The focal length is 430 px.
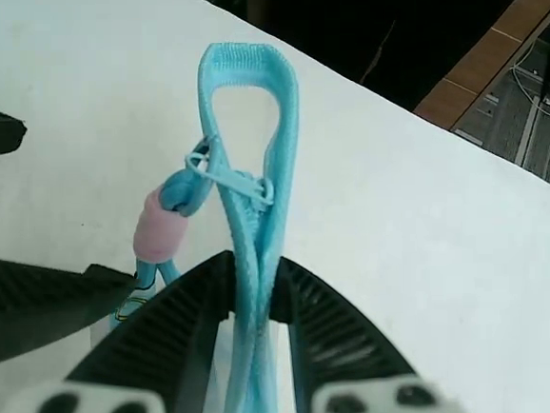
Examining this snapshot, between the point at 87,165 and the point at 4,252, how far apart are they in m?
0.095

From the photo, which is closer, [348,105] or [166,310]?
[166,310]

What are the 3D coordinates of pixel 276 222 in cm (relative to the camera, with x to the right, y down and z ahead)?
(0.0, 0.5, 13.7)

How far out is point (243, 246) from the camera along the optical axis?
129 mm

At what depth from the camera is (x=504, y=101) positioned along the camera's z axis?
5.449ft

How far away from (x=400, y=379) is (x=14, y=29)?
0.493 m

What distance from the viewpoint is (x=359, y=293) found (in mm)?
364

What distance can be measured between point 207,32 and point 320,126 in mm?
166

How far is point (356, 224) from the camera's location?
1.296 feet

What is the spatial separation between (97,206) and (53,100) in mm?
121

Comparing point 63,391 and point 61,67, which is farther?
point 61,67

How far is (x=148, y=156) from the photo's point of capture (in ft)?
1.269

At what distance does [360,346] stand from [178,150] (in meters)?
0.328

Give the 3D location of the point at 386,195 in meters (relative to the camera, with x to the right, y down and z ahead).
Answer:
(0.106, -0.011, 0.416)

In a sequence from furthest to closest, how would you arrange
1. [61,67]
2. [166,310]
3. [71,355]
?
[61,67] > [71,355] > [166,310]

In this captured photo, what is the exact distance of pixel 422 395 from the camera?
0.267 ft

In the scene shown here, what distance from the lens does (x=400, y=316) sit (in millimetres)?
363

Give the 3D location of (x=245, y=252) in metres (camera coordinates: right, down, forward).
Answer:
(-0.009, 0.014, 0.128)

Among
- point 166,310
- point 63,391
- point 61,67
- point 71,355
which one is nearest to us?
point 63,391

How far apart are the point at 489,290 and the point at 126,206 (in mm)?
324

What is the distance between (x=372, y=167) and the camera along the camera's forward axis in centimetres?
42.8

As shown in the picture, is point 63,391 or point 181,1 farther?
point 181,1

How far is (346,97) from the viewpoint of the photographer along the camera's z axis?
0.465 m
